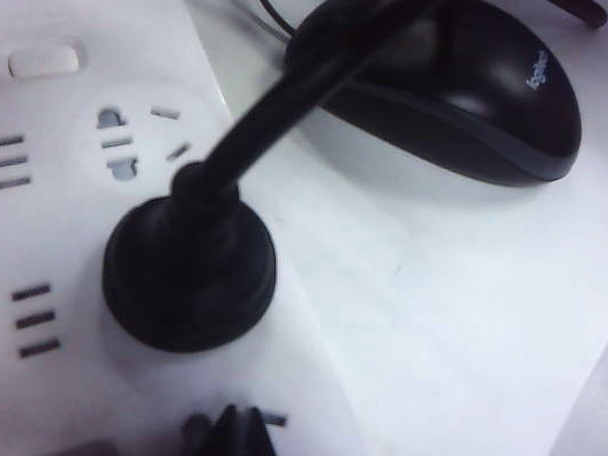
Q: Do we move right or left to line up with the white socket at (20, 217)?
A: Left.
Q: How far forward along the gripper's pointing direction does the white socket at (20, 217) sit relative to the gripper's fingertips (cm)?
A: About 3.6 cm.
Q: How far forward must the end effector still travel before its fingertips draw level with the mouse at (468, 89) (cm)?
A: About 8.8 cm.
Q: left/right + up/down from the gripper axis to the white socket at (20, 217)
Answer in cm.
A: Left: 5.2 cm; up: 2.0 cm.
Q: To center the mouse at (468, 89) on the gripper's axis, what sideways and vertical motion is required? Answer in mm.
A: Right: 60 mm; up: 34 mm.
